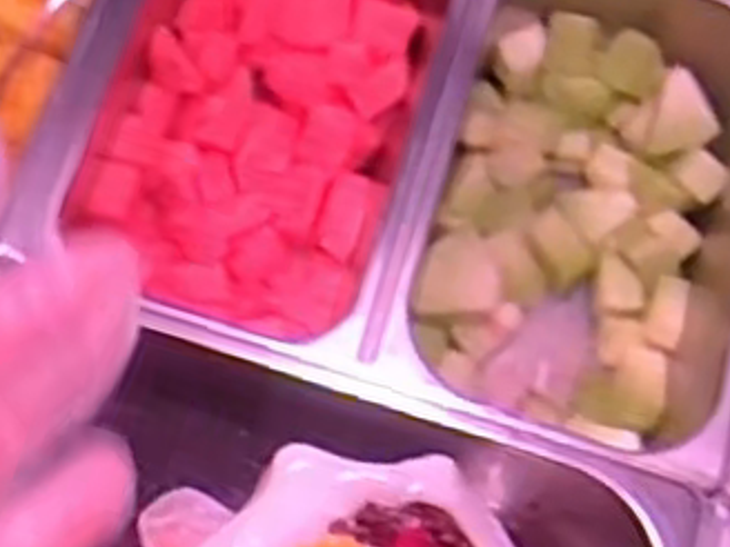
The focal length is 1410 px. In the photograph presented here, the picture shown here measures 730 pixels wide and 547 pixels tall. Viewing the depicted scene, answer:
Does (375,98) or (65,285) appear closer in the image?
(65,285)

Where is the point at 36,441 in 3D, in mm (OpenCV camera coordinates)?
(-78, 40, 331)

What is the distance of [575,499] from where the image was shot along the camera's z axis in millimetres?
631

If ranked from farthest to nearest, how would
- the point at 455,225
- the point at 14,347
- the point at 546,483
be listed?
the point at 455,225
the point at 546,483
the point at 14,347

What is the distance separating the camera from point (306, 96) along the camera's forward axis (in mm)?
712

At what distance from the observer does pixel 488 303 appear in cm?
68.4

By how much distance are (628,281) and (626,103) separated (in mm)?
96

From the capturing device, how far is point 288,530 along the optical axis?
0.897 feet

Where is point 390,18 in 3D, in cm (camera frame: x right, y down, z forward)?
(1.3, -13.2, 72.9)

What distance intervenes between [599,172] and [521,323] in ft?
0.306

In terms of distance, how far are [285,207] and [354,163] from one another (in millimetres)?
45

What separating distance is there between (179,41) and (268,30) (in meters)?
0.048

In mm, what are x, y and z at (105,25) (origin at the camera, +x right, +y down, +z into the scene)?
(-122, -117, 654)

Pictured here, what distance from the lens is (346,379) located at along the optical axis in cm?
60.6

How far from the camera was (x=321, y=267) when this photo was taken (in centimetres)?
69.1

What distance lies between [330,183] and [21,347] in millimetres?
404

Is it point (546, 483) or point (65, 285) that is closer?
point (65, 285)

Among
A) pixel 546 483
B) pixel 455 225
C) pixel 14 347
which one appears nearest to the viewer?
pixel 14 347

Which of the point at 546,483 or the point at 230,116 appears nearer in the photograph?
the point at 546,483

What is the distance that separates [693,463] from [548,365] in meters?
0.115

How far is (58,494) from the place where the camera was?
33.7cm

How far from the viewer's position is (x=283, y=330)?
2.195 ft

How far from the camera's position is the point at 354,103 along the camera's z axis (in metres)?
0.707
